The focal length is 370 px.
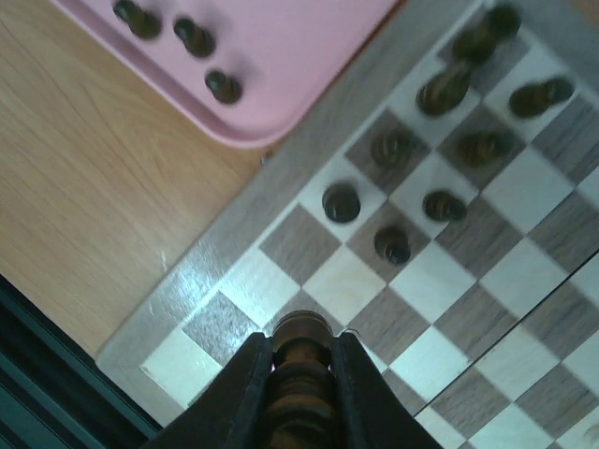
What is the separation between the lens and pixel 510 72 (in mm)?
164

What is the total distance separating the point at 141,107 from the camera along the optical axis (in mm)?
205

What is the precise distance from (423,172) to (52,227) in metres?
0.21

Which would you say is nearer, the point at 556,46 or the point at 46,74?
the point at 556,46

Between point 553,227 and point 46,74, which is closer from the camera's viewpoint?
point 553,227

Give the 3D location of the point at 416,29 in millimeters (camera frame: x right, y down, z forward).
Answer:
(53, -89, 166)

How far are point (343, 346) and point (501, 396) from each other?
5.88 inches

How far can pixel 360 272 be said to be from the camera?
18.1cm

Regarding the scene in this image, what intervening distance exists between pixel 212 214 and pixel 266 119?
61 millimetres

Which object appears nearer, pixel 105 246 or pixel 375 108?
pixel 375 108

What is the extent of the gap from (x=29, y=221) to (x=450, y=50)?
0.821 ft

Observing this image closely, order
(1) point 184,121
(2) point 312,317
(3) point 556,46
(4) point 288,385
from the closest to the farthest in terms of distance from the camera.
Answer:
(4) point 288,385 → (2) point 312,317 → (3) point 556,46 → (1) point 184,121

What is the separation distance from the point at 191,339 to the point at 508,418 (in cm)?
16.8

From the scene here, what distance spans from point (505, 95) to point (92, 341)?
26.6cm

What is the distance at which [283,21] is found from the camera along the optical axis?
0.19 meters

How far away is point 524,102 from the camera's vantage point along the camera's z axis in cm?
15.6

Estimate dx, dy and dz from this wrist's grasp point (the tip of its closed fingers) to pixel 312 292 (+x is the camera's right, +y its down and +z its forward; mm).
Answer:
(5, 1, 89)

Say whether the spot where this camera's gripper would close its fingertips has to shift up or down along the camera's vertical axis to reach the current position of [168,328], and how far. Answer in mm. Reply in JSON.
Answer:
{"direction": "down", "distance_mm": 22}

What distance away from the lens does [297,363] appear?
0.241 feet

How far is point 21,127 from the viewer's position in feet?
0.70

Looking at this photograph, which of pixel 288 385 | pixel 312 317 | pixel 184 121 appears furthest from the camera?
pixel 184 121

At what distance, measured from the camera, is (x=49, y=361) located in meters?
0.25

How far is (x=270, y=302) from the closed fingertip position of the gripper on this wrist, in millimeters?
93

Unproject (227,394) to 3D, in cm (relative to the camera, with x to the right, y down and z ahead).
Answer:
(-1.2, 2.8, 6.0)

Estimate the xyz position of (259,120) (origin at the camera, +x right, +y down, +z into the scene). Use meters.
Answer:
(-0.022, -0.056, 0.198)

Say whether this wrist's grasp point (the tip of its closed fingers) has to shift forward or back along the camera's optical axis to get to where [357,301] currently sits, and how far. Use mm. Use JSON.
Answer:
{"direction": "forward", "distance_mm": 88}

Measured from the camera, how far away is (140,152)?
209mm
